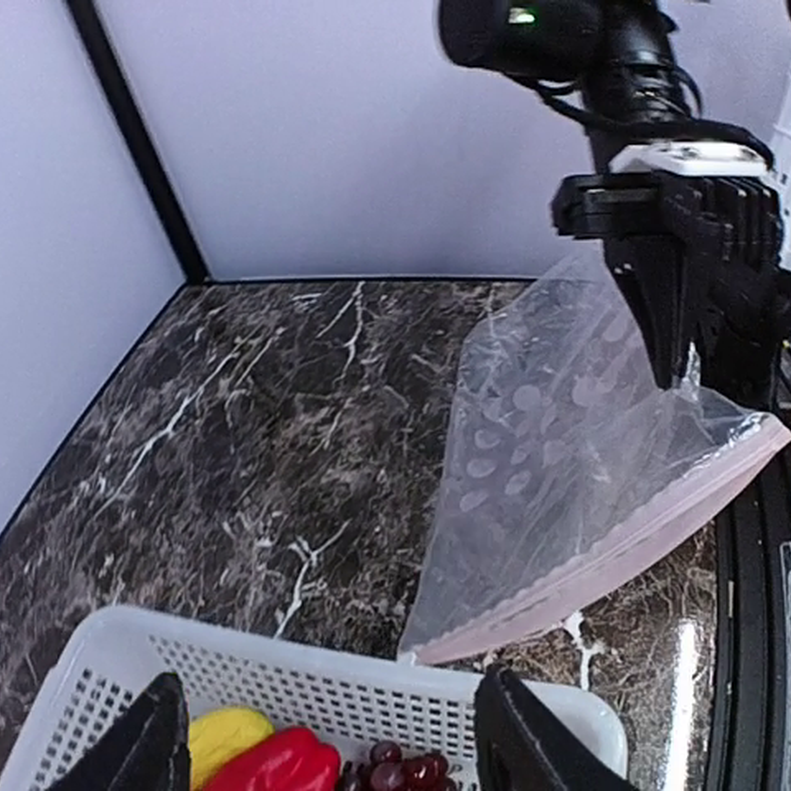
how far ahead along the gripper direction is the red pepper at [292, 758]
11.6 centimeters
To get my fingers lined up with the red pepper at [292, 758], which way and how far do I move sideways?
Left by 2.0 centimeters
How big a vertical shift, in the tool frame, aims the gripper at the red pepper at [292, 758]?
Down by 22.8 centimeters
